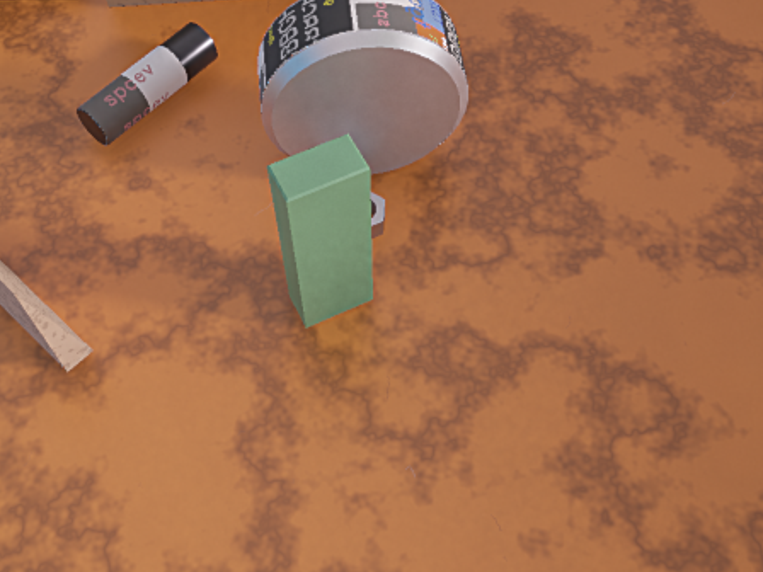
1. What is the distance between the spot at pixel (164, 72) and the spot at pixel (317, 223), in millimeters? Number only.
152
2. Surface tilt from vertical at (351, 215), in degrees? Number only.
0
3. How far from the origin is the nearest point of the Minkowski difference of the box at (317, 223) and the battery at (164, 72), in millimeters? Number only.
115
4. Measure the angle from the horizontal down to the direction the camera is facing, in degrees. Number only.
59
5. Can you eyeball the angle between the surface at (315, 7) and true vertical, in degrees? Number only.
67
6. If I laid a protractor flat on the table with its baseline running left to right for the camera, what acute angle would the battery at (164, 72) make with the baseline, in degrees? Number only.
49
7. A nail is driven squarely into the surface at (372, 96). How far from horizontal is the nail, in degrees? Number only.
0
